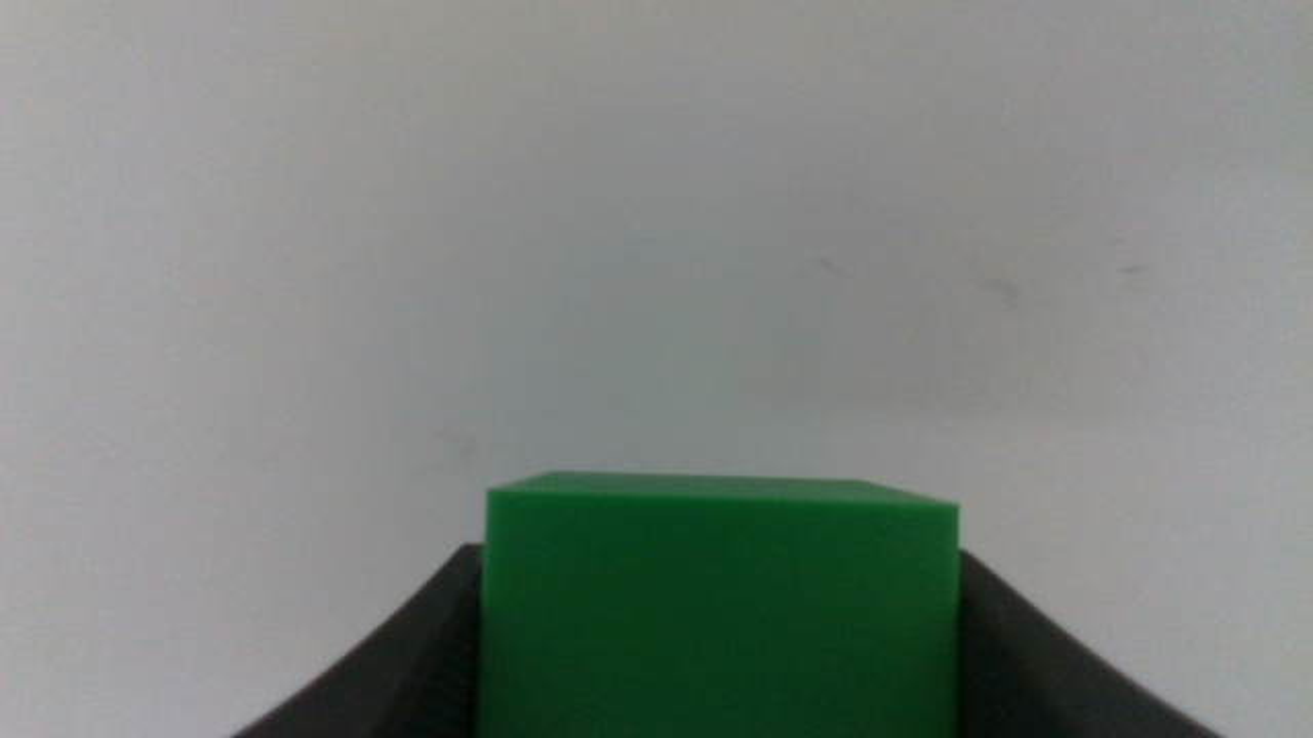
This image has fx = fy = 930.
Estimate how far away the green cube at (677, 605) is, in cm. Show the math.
Physical size ≈ 5.3 cm
Edges: (483, 605), (957, 605)
Apparent size = 957 - 483 = 474 px
Distance = focal length · physical size / apparent size = 930 · 5.3 / 474 = 10.4 cm
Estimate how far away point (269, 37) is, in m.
0.226
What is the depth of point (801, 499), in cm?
11.0
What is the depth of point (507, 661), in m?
0.105
